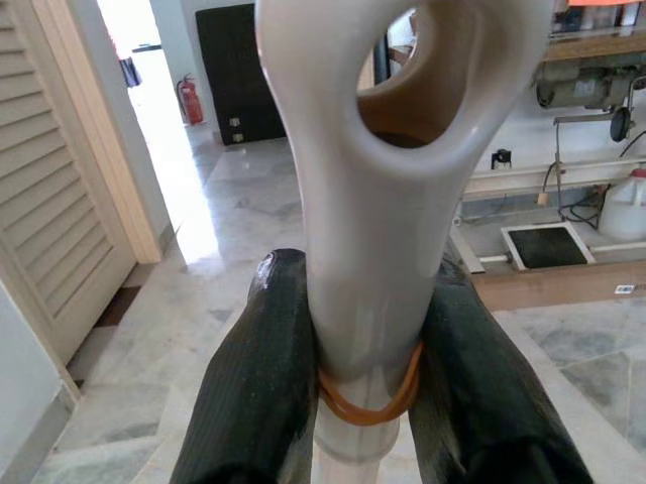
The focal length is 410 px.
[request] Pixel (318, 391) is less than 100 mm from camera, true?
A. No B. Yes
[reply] B.
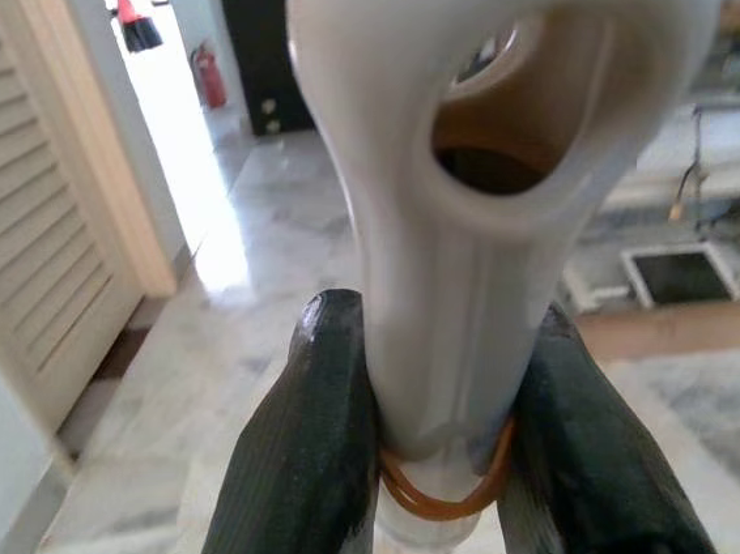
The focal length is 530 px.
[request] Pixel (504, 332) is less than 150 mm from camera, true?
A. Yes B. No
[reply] A.
